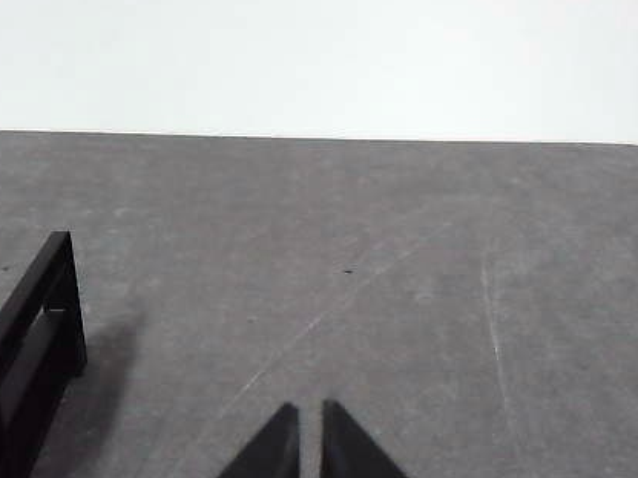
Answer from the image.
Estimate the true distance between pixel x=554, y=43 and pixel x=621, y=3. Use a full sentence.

The segment joining pixel x=554, y=43 and pixel x=621, y=3 has a length of 6.9 cm.

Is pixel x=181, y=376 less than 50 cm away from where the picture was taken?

Yes

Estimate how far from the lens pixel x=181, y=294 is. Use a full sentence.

The depth of pixel x=181, y=294 is 43.0 cm.

